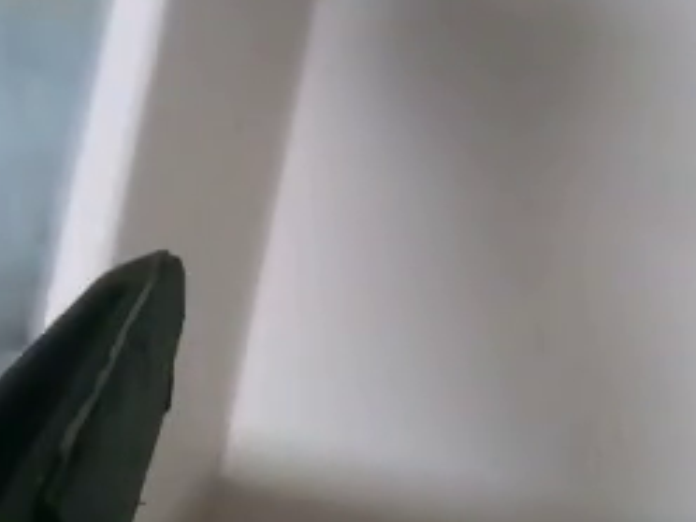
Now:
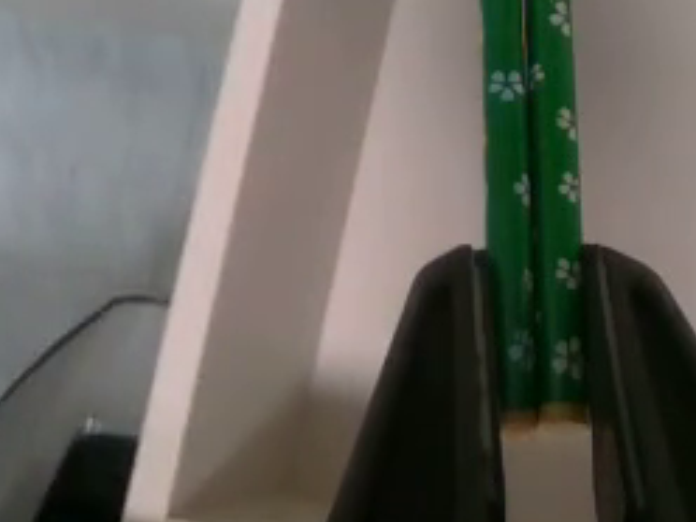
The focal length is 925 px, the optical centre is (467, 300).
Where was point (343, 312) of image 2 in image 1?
[260, 382]
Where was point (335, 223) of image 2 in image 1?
[248, 275]
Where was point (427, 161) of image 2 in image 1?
[362, 196]
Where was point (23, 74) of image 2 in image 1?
out of view
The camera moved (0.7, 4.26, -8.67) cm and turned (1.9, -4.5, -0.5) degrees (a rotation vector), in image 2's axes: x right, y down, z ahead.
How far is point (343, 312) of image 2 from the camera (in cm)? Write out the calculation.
In image 1: (260, 382)
Lens distortion: small
With the camera's turn undone = (260, 382) rotated by (-1.9, 4.5, 0.5) degrees = (334, 410)
Shift in y = 410 − 312 = 98 px
Pixels from centre = 410 − 300 = 110 px
Depth = (focal length × move down − pixels from centre × move ahead) / shift = (925 × 4.26 − 110 × (-8.67)) / 98 = (3940.5 − (-953.7)) / 98 = 4894.2 / 98 = 49.9 cm
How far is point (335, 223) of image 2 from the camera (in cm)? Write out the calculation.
In image 1: (248, 275)
Lens distortion: small
With the camera's turn undone = (248, 275) rotated by (-1.9, 4.5, 0.5) degrees = (324, 304)
Shift in y = 304 − 223 = 81 px
Pixels from centre = 304 − 300 = 4 px
Depth = (focal length × move down − pixels from centre × move ahead) / shift = (925 × 4.26 − 4 × (-8.67)) / 81 = (3940.5 − (-34.68)) / 81 = 3975.18 / 81 = 49.1 cm
